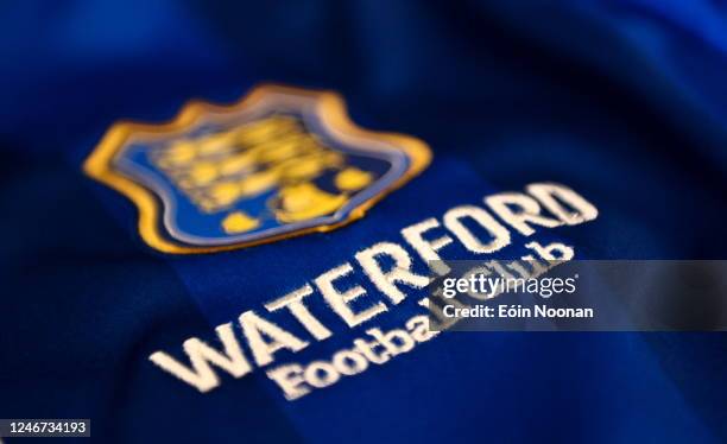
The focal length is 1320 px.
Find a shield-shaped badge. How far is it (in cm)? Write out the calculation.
Location: (253, 169)
Edges: (92, 176), (429, 154)
Span in the image = √((429 − 92)² + (176 − 154)²) = 338 px
Physical span ≈ 6.3 cm
Depth = focal length × physical span / span in the image = 1320 × 6.3 / 338 = 24.6 cm
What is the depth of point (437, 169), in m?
0.24
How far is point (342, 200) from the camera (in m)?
0.24
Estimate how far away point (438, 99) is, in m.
0.26
